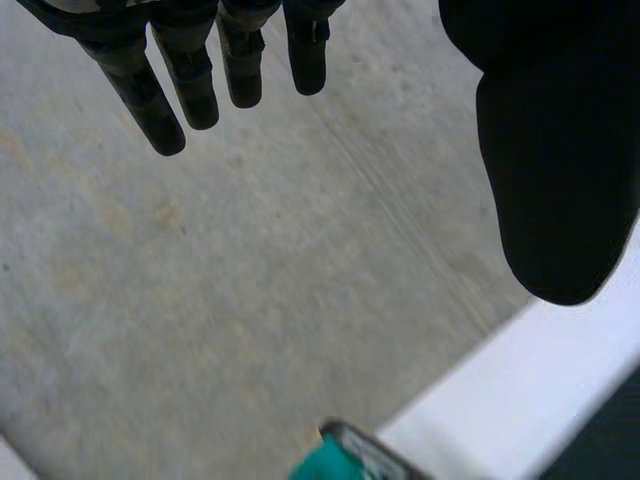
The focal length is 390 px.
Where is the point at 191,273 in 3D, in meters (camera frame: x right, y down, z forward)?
(-0.167, 0.039, 0.508)

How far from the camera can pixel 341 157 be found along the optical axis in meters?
0.529

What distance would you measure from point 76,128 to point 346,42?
369mm

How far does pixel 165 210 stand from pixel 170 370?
20.7cm

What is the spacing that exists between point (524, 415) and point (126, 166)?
1.768 ft

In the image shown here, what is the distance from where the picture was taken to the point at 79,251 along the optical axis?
493mm

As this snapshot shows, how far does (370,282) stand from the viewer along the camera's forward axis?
535 mm

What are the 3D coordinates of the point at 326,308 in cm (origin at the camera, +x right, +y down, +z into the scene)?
(0.7, 8.8, 52.8)

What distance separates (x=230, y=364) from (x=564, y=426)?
37.6 centimetres

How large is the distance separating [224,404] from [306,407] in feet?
0.355

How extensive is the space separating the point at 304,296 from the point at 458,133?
0.311 metres

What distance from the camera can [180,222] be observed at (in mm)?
506

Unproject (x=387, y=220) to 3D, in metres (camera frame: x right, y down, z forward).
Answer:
(0.091, -0.031, 0.537)

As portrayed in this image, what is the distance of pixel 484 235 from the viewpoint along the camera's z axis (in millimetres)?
553

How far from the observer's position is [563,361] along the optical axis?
16.56 inches

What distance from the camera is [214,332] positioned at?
1.678ft

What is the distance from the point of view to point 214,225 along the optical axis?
0.511 metres

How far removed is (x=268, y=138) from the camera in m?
0.518
